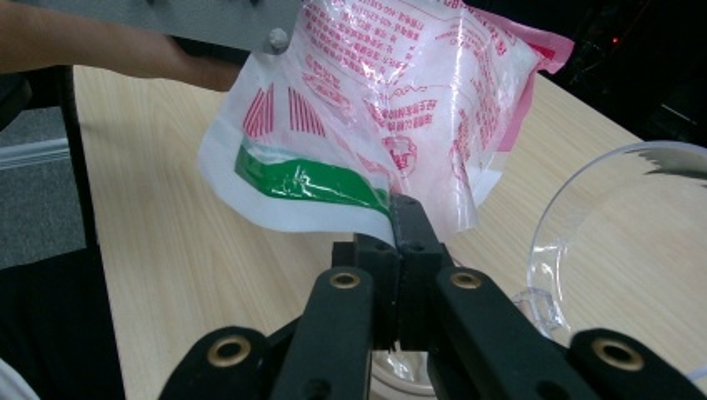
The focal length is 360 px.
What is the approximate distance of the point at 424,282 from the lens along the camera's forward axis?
8.3 cm

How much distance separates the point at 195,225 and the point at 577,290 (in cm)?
30.4

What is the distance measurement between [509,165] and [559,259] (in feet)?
0.824

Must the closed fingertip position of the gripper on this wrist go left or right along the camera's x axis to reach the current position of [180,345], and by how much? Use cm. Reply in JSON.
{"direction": "left", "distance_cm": 11.3}

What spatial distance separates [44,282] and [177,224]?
160 mm

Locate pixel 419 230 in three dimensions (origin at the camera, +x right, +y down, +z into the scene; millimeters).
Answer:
(17, 8, 92)

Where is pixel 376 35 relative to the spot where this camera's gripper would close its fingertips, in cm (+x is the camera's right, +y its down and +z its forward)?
(0.1, -7.5, 3.4)

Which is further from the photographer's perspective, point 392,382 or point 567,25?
point 567,25

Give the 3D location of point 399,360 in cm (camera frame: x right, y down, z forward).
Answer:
(3.0, 10.0, 22.6)

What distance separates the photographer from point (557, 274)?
5.97 inches

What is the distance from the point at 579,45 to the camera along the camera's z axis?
5.260ft

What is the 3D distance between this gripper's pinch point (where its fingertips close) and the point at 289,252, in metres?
0.172

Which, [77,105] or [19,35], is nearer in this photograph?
[19,35]

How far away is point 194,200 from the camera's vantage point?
29.3 centimetres

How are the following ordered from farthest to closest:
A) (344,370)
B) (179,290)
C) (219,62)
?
(179,290), (219,62), (344,370)

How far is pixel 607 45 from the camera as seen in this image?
165.1 cm

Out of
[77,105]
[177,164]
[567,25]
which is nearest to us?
[177,164]

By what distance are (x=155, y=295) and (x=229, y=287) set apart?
1.81 inches

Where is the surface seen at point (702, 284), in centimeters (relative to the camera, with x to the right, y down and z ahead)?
(30.3, 7.2, 31.1)

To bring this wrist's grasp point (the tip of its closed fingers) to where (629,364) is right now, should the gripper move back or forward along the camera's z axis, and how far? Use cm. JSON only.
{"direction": "back", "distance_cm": 5.6}

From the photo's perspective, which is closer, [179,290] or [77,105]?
[179,290]

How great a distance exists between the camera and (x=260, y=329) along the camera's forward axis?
23.1 cm

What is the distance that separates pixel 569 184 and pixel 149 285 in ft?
0.822

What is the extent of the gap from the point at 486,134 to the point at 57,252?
3.782 ft

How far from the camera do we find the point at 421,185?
137 millimetres

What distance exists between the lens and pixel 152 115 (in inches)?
13.99

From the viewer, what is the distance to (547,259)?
0.506 ft
